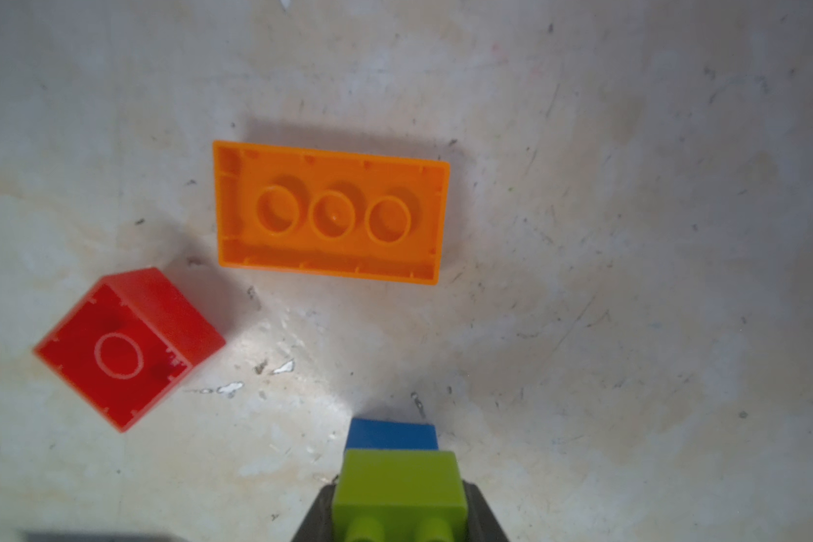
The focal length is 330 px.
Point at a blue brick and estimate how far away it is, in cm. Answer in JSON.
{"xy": [390, 434], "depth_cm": 11.5}
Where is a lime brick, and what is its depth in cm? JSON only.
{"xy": [397, 483], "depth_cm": 7.5}
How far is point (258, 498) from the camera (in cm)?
13.0
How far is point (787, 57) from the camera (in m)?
0.095
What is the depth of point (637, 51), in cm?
9.5
